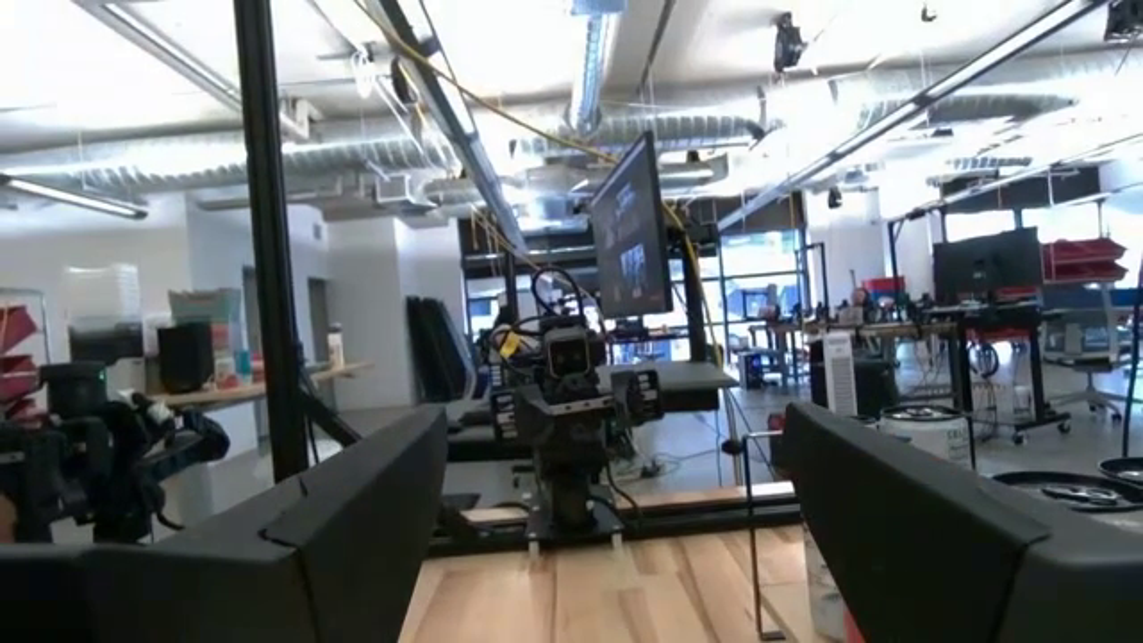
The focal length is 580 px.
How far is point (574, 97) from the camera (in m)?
3.494
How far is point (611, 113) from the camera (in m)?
3.924
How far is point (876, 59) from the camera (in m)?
3.665
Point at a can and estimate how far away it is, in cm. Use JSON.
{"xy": [926, 425], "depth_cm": 41.9}
